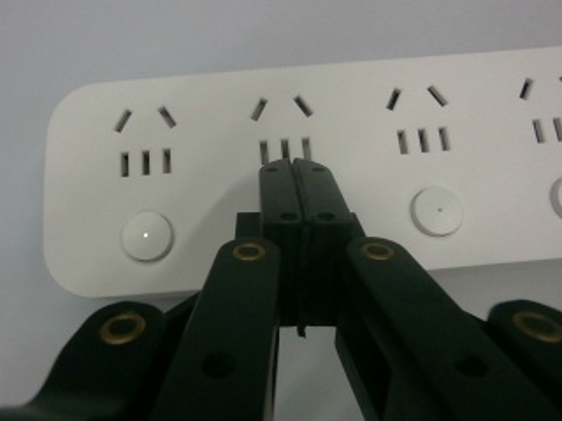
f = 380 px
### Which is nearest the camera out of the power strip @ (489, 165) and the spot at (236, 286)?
The spot at (236, 286)

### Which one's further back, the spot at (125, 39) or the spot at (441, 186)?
The spot at (125, 39)

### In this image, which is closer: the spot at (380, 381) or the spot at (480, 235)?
The spot at (380, 381)

